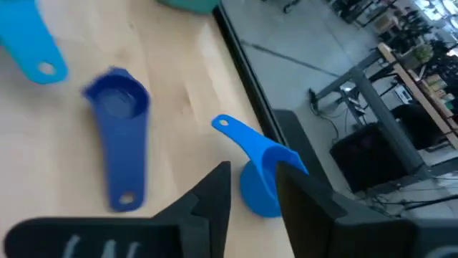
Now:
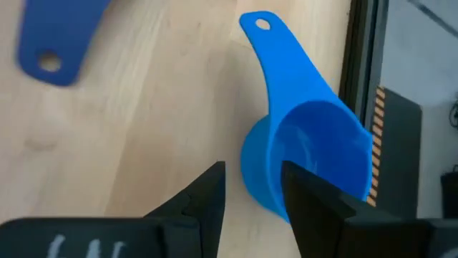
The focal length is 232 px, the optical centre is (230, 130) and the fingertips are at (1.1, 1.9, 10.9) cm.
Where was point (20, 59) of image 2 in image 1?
[111, 204]
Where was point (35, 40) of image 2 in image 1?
[117, 188]
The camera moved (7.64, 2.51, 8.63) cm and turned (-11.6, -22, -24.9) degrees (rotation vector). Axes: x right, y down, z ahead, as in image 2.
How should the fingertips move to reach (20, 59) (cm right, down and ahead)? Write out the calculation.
Match in image 1: (111, 204)
Lens distortion: small
Without the rotation = (111, 204) rotated by (11.6, 22, 24.9) degrees = (201, 119)
Parallax in x = 201 − 20 = 181 px
Pixels from centre = 201 − 230 = -29 px
Depth = (focal length × move right − pixels from centre × move ahead) ÷ parallax = (232 × 7.64 − (-29) × 8.63) ÷ 181 = (1772.48 − (-250.27)) ÷ 181 = 2022.75 ÷ 181 = 11.2 cm
Right of the camera ≈ -10.3 cm
Down from the camera ≈ -3.5 cm
Offset = (right, down, depth) − fingertips = (-10.3, -3.5, 11.2) − (1.1, 1.9, 10.9) = (-11.4, -5.4, 0.3) cm
Between the fingers? no
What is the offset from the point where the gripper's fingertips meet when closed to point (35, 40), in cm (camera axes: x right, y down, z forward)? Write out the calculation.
Match in image 1: (117, 188)
Lens distortion: small
Without the rotation = (117, 188) rotated by (11.6, 22, 24.9) degrees = (210, 109)
Parallax in x = 210 − 35 = 175 px
Pixels from centre = 210 − 230 = -20 px
Depth = (focal length × move right − pixels from centre × move ahead) ÷ parallax = (232 × 7.64 − (-20) × 8.63) ÷ 175 = (1772.48 − (-172.6)) ÷ 175 = 1945.08 ÷ 175 = 11.1 cm
Right of the camera ≈ -9.5 cm
Down from the camera ≈ -4.3 cm
Offset = (right, down, depth) − fingertips = (-9.5, -4.3, 11.1) − (1.1, 1.9, 10.9) = (-10.6, -6.2, 0.2) cm
Between the fingers? no
